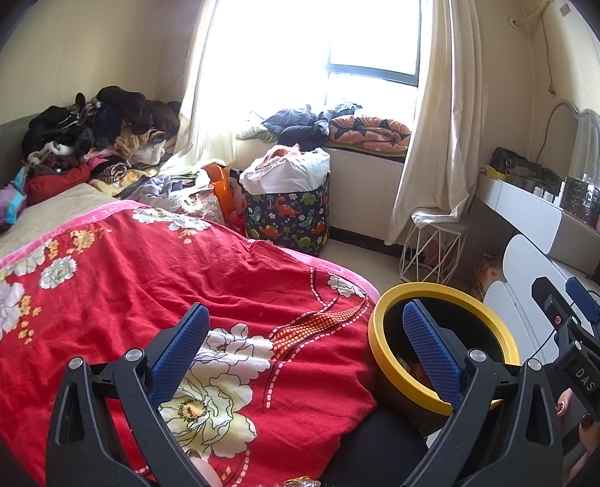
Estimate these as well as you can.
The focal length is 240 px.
what's the real distance pixel (x=458, y=242) to the red floral quilt seen at (x=187, y=289)
Close to 1.47m.
is the dinosaur-print basket seen at (x=288, y=216) nearer to camera compared to the red floral quilt seen at (x=187, y=289)
Write 1 for yes and 0 for no.
0
How far is pixel (x=325, y=197) from the dinosaur-print basket seen at (x=288, y=216)?
roughly 0.26m
Distance of pixel (x=452, y=390) relative to pixel (x=208, y=217)?
About 1.63m apart.
